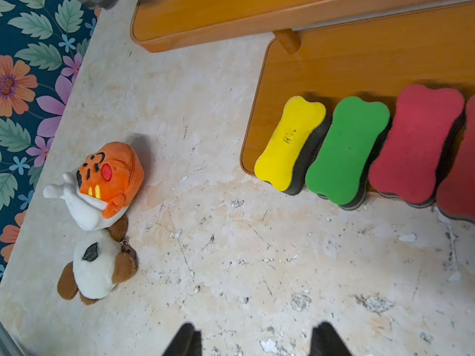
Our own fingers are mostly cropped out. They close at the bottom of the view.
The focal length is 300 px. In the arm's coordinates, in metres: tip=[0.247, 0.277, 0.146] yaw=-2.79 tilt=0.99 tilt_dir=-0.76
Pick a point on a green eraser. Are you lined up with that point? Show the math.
Green eraser: at (336, 178)
Going straight down, the gripper lands at: (365, 317)
Error right in the image ≈ 0.000 m
Error up in the image ≈ 0.082 m
Image right, in the arm's axes = (cos(yaw), sin(yaw)) = (cos(-2.79), sin(-2.79)) = (-0.939, -0.344)
Image up, in the arm's axes = (-sin(yaw), cos(yaw)) = (0.344, -0.939)
Move = error right · image right + error up · image up = 0.000 · (-0.939, -0.344) + 0.082 · (0.344, -0.939) = (0.028, -0.077) m
Goal = tip + move = (0.247, 0.277) + (0.028, -0.077) = (0.275, 0.200) m
Distance to move = √(0.028² + (-0.077)²) = 0.082 m
Lined up (within 0.02 m)? 0.082 ≥ 0.02, so no
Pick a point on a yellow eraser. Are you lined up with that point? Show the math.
Yellow eraser: at (291, 146)
Going straight down, the gripper lands at: (365, 317)
Error right in the image ≈ -0.031 m
Error up in the image ≈ 0.111 m
Image right, in the arm's axes = (cos(yaw), sin(yaw)) = (cos(-2.79), sin(-2.79)) = (-0.939, -0.344)
Image up, in the arm's axes = (-sin(yaw), cos(yaw)) = (0.344, -0.939)
Move = error right · image right + error up · image up = -0.031 · (-0.939, -0.344) + 0.111 · (0.344, -0.939) = (0.067, -0.094) m
Goal = tip + move = (0.247, 0.277) + (0.067, -0.094) = (0.314, 0.183) m
Distance to move = √(0.067² + (-0.094)²) = 0.115 m
Lined up (within 0.02 m)? 0.115 ≥ 0.02, so no
